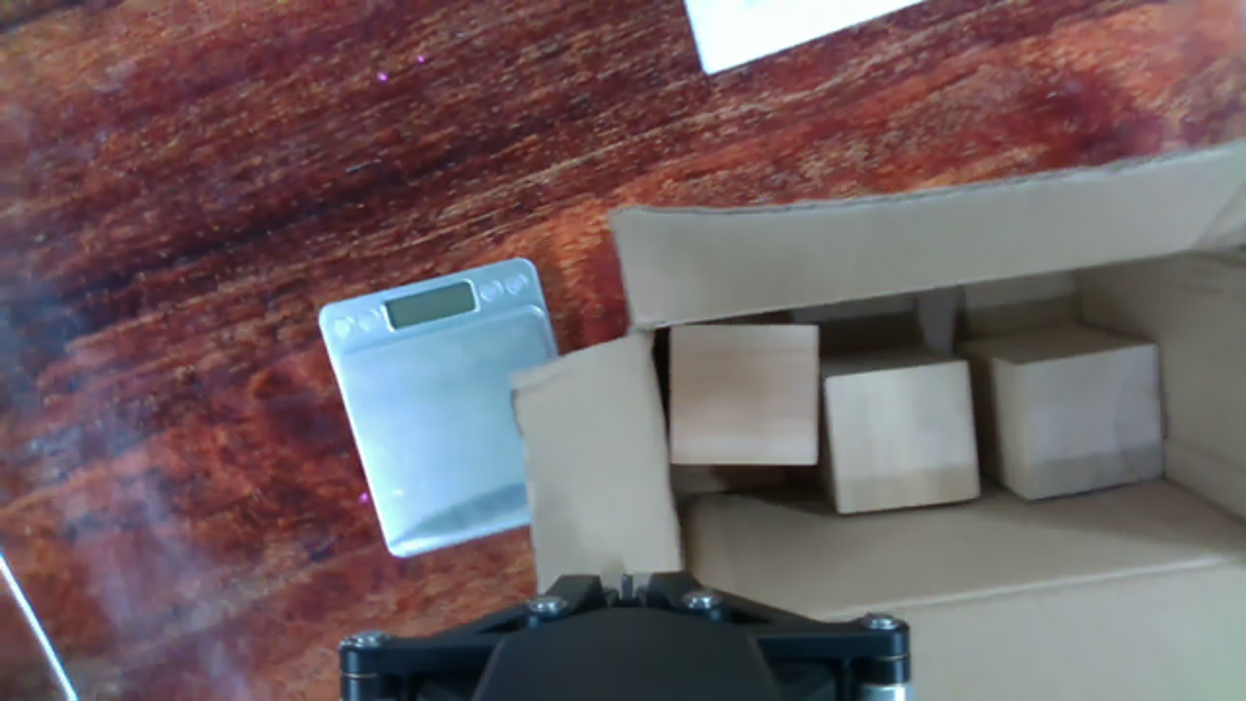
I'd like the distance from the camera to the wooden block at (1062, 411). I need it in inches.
Around 14.3 in
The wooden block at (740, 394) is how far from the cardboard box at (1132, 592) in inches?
Around 6.0 in
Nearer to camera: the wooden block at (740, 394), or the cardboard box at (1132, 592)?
The cardboard box
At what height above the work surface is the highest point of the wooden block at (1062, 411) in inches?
Around 2.7 in
